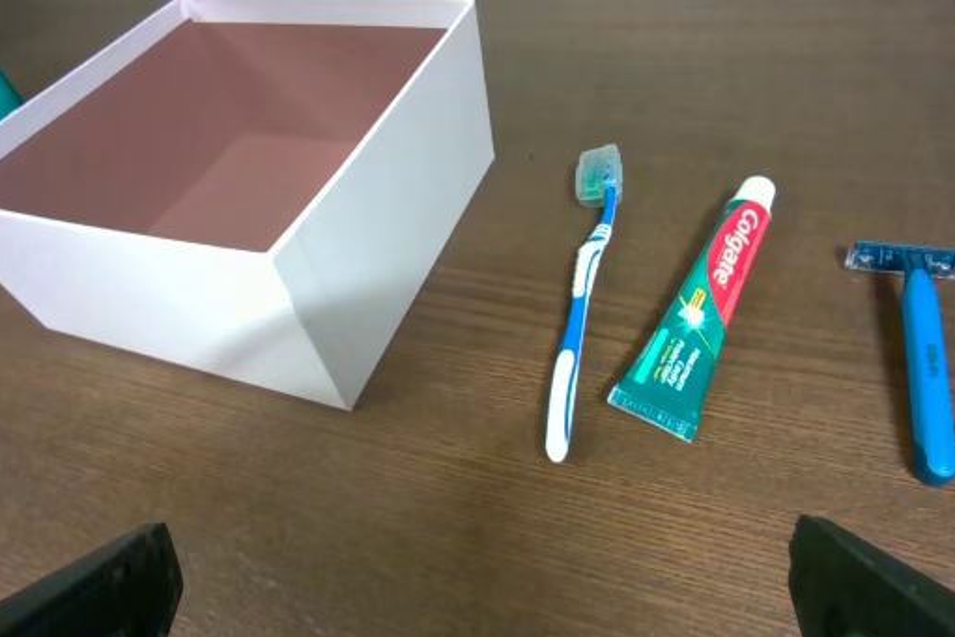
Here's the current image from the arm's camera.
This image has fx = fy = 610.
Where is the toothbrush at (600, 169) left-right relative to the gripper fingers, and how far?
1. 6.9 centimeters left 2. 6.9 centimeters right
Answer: 2
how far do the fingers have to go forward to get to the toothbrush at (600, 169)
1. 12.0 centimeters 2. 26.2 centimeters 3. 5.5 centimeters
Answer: 2
